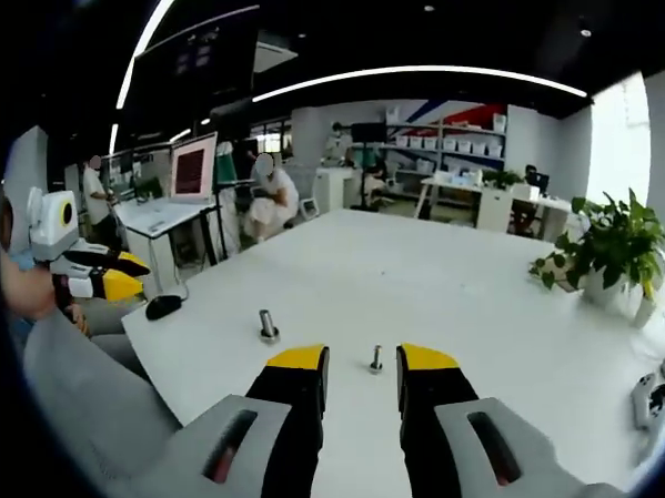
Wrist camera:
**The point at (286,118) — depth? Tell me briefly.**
Close to 6.07 m.

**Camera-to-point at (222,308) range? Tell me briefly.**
0.50 m, roughly.

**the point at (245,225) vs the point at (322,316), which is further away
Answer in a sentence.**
The farther one is the point at (245,225).

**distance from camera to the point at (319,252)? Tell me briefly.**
0.78 m.

